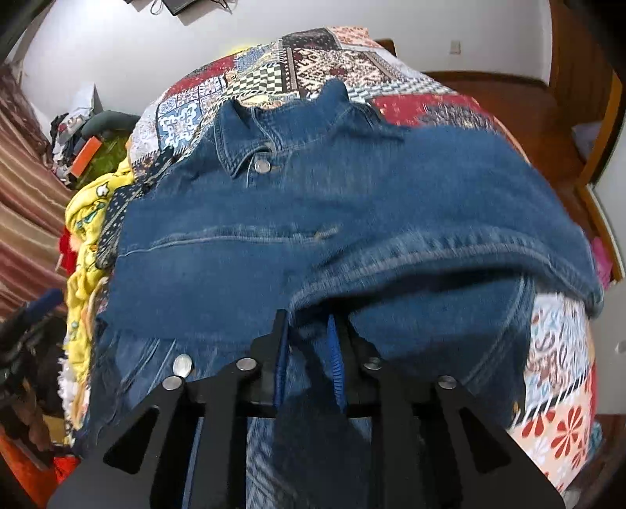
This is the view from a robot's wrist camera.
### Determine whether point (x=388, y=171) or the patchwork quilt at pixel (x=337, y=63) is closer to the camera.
Point (x=388, y=171) is closest.

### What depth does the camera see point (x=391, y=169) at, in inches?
7.1 in, roughly.

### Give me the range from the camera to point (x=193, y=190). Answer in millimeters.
That's 269 mm.

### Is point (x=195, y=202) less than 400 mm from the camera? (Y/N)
Y

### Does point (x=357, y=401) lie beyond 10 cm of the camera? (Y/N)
N

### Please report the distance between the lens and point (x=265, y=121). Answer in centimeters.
Roughly 26.8 cm from the viewpoint.

